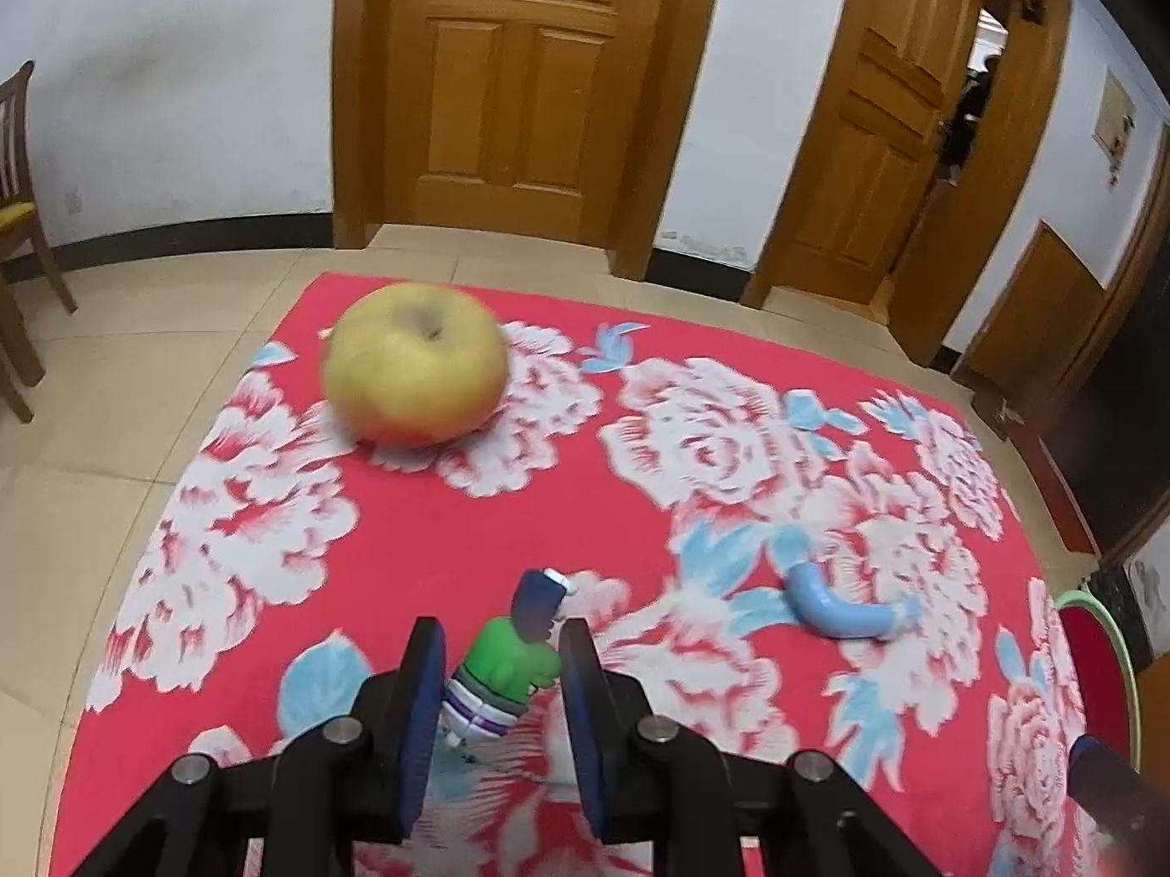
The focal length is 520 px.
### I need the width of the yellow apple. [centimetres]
7.1 cm

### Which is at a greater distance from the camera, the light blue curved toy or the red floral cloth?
the red floral cloth

